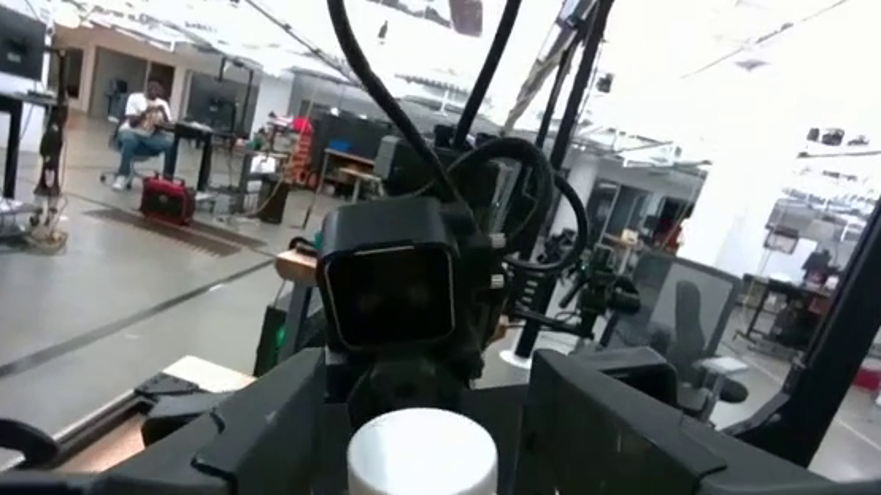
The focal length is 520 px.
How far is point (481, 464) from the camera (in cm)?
8.7
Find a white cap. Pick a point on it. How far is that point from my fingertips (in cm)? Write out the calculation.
Where the fingertips would meet: at (438, 374), depth: about 11.0 cm
White cap: at (421, 449), depth: about 9.1 cm
Forward = object depth - fingertip depth = 9.1 - 11.0 = -1.9 cm
Right of the fingertips: about -0.5 cm
Down from the fingertips: about 1.0 cm
Distance = sqrt(forward^2 + right^2 + down^2) = sqrt((-1.9)^2 + (-0.5)^2 + 1.0^2) = 2.2 cm
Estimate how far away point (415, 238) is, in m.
0.162
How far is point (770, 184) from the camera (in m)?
3.856
